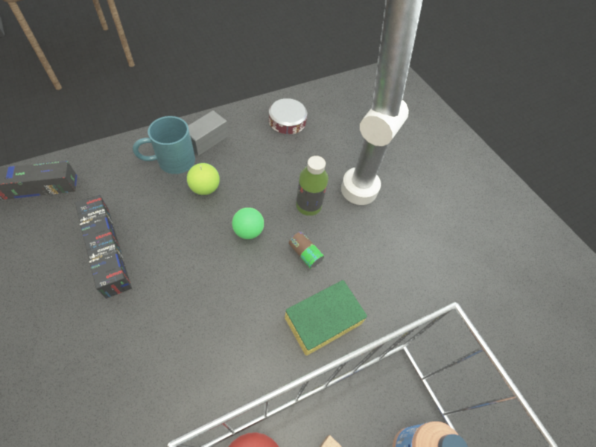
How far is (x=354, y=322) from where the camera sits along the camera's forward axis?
1.949 ft

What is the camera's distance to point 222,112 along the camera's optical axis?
34.13 inches

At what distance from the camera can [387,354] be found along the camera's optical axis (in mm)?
602

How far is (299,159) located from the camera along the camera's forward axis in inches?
31.97

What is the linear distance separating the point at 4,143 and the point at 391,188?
1.798 m

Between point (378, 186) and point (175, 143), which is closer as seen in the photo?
point (175, 143)

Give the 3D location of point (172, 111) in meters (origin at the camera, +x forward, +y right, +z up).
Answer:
(1.900, -0.628, 0.561)

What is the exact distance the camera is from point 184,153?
730 millimetres

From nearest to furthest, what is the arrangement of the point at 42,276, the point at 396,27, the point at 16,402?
the point at 396,27
the point at 16,402
the point at 42,276

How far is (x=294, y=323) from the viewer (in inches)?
23.04

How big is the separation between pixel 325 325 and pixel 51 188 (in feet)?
1.832

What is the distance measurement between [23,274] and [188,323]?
29.0cm

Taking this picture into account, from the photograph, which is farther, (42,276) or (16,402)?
(42,276)

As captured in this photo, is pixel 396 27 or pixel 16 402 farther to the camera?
pixel 16 402

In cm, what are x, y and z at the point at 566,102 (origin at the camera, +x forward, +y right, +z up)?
(219.0, 154.9, 69.8)

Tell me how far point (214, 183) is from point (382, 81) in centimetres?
35.1

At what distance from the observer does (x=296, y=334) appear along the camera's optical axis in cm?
59.5

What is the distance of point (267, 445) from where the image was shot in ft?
1.558

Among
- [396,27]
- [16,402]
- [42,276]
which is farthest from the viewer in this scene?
[42,276]

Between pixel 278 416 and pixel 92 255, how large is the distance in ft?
1.256

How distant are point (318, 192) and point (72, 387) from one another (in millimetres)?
482

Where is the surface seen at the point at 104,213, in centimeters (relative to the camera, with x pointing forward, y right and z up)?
(65.3, -33.2, 1.7)

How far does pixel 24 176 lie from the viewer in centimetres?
68.0
